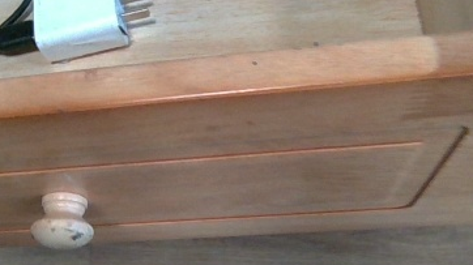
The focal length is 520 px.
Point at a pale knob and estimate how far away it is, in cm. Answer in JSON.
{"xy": [62, 230], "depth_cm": 20.3}
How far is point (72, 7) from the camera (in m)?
0.27
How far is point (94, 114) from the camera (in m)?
0.15
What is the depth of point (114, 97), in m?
0.15
